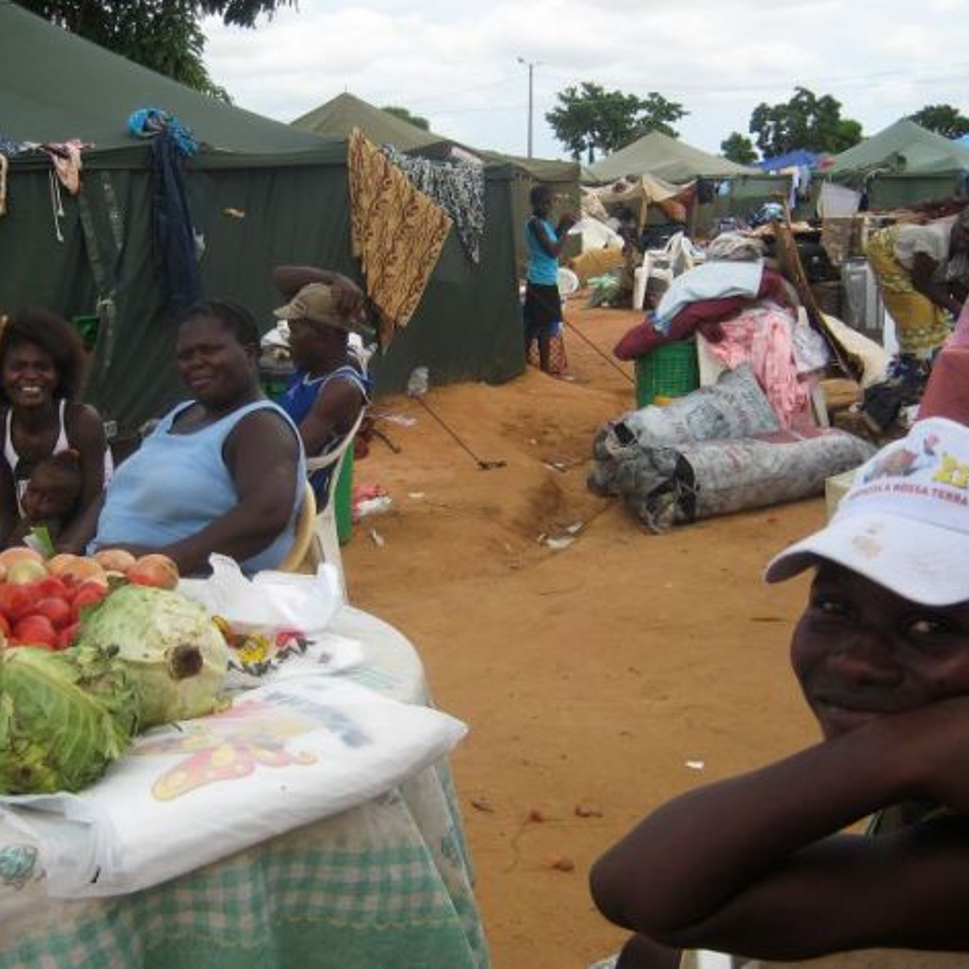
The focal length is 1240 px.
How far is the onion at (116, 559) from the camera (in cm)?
268.4
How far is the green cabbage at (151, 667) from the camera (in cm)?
208.2
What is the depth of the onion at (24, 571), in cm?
257.4
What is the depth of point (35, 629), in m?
2.223
